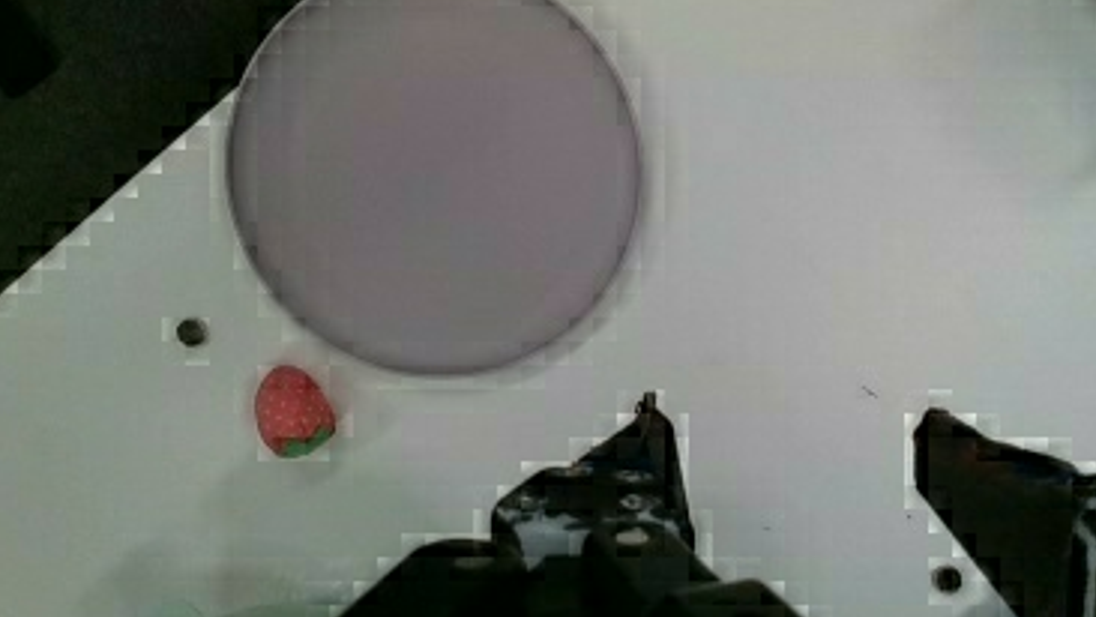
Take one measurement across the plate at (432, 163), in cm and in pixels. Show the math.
Real span ≈ 21.4 cm
Edge pixels: (229, 166), (639, 166)
Apparent span = 639 − 229 = 410 px
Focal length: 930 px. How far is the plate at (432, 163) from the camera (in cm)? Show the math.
Depth = focal length × real span ÷ apparent span = 930 × 21.4 ÷ 410 = 48.5 cm
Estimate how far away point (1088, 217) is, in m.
0.529
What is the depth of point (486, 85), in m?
0.495
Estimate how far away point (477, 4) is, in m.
0.491
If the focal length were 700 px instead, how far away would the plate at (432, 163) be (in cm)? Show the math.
Depth = focal length × real span ÷ apparent span = 700 × 21.4 ÷ 410 = 36.5 cm
